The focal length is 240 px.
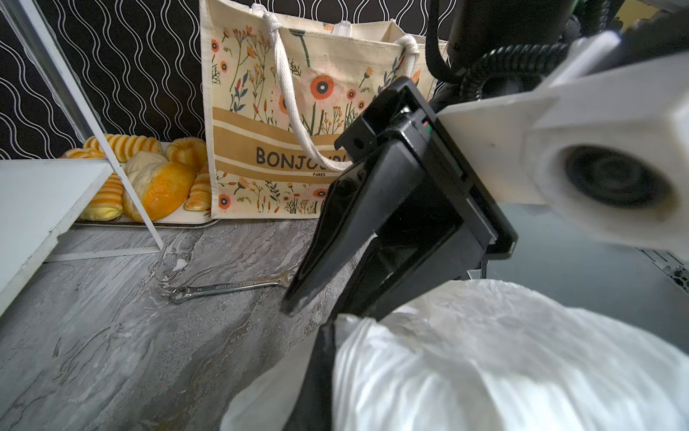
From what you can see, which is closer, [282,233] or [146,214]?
[146,214]

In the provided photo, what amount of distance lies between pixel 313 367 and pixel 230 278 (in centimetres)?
34.9

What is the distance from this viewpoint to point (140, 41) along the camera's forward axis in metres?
0.490

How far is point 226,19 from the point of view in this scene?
0.283 m

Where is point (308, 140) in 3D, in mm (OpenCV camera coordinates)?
(-38, -73, 306)

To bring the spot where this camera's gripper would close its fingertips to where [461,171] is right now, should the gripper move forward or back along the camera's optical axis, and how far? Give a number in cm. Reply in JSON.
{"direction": "forward", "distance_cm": 1.9}

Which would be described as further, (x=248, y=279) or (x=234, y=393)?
(x=248, y=279)

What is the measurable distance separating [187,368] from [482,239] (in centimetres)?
34.8

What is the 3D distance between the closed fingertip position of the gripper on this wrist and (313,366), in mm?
22

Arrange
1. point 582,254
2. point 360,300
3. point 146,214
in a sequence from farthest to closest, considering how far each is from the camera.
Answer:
point 582,254 > point 146,214 > point 360,300

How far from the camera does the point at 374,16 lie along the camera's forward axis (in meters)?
0.470

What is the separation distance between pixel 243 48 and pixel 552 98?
1.087 feet

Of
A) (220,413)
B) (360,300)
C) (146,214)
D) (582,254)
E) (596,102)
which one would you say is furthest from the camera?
(582,254)

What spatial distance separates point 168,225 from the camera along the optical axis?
425 mm

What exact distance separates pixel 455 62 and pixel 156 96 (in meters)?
0.659

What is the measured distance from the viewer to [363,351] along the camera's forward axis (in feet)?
0.263

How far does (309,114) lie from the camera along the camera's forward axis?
1.067ft

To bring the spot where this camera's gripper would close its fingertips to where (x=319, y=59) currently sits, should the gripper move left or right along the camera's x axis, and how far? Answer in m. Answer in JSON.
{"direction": "left", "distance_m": 0.021}

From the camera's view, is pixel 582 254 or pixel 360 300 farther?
pixel 582 254

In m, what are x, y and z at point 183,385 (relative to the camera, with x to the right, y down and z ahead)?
(-0.177, 0.197, 0.277)

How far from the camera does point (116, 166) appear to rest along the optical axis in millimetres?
295

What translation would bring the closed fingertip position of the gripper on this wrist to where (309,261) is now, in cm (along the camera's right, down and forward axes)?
(-1.2, -2.5, 1.6)

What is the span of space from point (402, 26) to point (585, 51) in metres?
0.513

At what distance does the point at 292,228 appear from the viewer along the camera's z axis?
46.3 centimetres

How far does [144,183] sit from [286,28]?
348 mm

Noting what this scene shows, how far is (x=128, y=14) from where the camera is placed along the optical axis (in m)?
0.462

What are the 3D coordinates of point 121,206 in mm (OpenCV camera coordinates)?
(-375, 8, 416)
